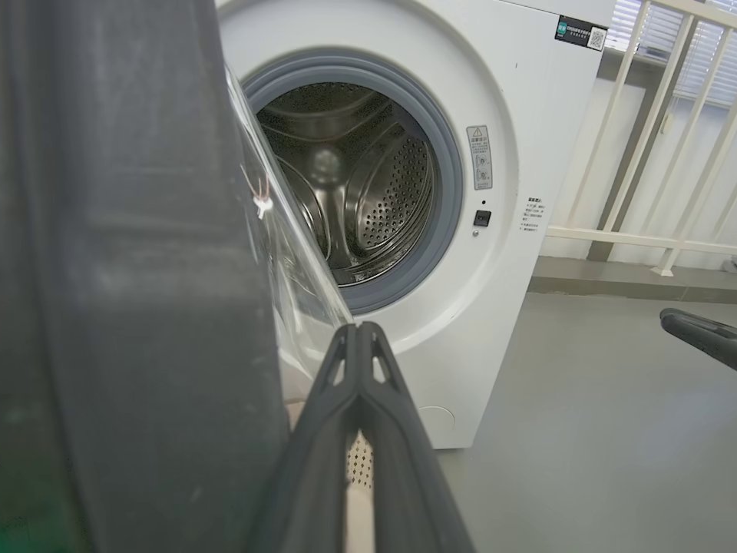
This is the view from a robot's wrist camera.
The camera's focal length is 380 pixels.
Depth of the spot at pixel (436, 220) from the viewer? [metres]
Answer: approximately 0.515 metres
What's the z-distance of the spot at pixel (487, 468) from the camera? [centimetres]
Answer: approximately 67.9 centimetres
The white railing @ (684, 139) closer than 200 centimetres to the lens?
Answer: yes
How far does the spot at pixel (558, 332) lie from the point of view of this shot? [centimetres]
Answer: approximately 112.2 centimetres
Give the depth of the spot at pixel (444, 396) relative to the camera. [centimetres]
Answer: approximately 62.9 centimetres
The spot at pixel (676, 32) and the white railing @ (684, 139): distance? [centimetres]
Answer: approximately 32.7 centimetres
